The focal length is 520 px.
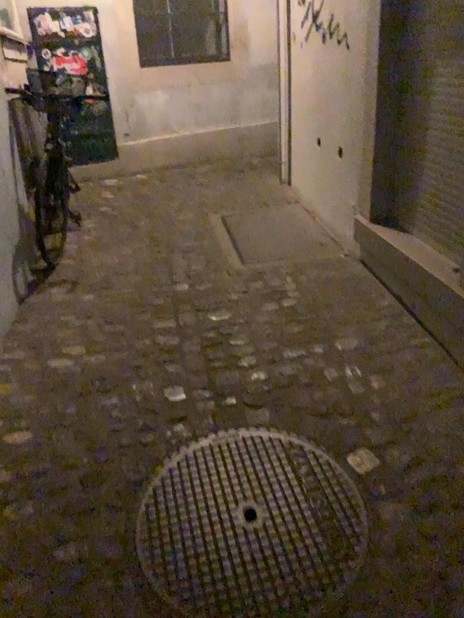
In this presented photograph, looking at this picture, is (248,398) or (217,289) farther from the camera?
(217,289)

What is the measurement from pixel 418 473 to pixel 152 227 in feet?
8.63

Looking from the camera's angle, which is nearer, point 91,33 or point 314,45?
point 314,45

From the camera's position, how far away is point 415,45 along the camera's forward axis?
2295 millimetres

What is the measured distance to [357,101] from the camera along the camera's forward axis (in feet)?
8.94

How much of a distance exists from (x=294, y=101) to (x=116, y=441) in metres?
3.06

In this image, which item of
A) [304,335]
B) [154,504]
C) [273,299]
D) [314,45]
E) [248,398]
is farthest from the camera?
[314,45]

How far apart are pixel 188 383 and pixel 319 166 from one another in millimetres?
2038

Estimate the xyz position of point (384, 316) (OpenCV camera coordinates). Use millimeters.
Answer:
(719, 66, 2426)

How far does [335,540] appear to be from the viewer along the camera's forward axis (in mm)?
1446

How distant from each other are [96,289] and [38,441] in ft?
3.84

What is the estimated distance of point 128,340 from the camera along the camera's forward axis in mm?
2395

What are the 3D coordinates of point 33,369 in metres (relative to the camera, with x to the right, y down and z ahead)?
(-0.83, 0.28, 2.19)

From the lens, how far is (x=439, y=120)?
2.14 metres

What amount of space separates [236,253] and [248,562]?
207 centimetres

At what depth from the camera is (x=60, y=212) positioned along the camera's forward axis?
3.15 m

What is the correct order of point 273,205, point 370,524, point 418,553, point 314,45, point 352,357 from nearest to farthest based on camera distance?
point 418,553, point 370,524, point 352,357, point 314,45, point 273,205

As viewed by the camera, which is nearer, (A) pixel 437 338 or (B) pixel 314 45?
(A) pixel 437 338

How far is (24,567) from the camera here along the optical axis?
4.61 feet

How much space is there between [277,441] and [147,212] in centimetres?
265

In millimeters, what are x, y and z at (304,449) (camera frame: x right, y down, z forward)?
(249, 498, 1753)

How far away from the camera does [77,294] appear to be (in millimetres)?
2787

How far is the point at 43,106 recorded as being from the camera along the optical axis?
373cm
